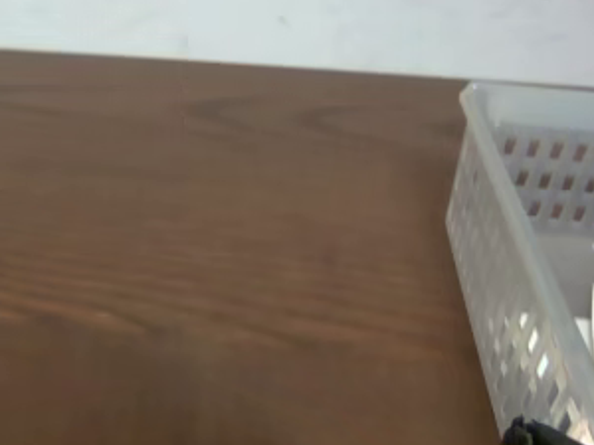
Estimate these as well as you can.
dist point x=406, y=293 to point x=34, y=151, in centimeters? The real-world distance between point x=406, y=293 and point x=34, y=151 is approximately 27.6 centimeters.
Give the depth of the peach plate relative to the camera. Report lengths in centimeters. I can't find the peach plate in this picture.
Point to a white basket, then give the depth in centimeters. x=545, y=212, 42.2 centimeters
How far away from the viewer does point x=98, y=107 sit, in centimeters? From the lens, point x=98, y=107 is about 50.7 centimeters away.
